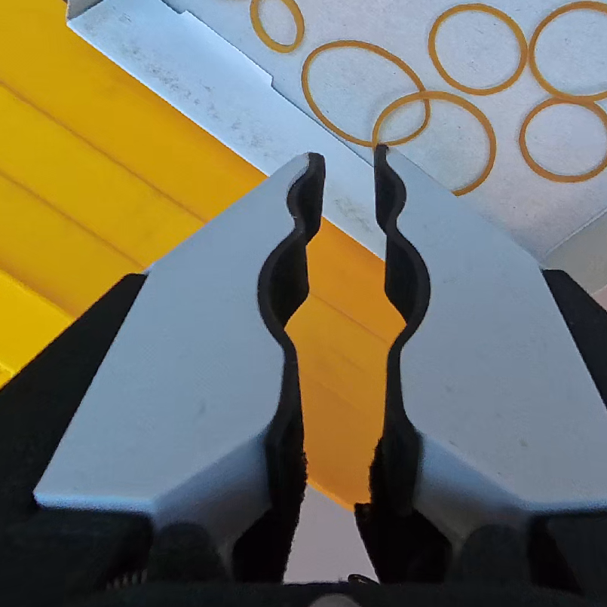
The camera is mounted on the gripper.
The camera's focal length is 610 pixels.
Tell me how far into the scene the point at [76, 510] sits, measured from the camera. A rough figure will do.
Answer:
7 cm.
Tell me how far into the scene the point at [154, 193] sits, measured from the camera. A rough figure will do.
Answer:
18 cm.
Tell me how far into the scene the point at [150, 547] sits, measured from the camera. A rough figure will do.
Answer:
7 cm.
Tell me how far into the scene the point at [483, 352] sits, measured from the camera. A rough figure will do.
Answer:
8 cm.
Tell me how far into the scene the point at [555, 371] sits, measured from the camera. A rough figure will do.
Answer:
8 cm.
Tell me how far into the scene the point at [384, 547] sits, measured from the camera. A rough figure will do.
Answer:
16 cm.
